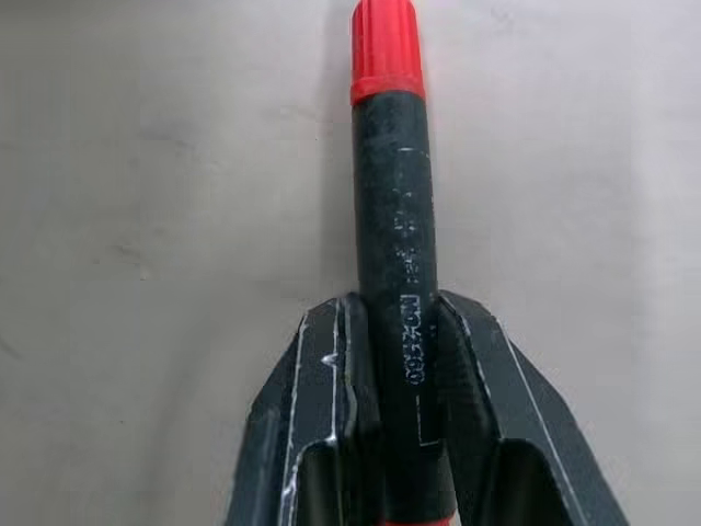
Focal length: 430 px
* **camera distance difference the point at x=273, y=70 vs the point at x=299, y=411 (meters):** 0.050
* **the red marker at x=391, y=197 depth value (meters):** 0.089
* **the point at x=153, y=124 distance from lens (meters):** 0.108
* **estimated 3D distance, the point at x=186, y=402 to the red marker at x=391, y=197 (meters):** 0.064
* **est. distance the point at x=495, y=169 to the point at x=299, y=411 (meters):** 0.077
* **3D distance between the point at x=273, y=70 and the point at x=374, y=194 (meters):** 0.047
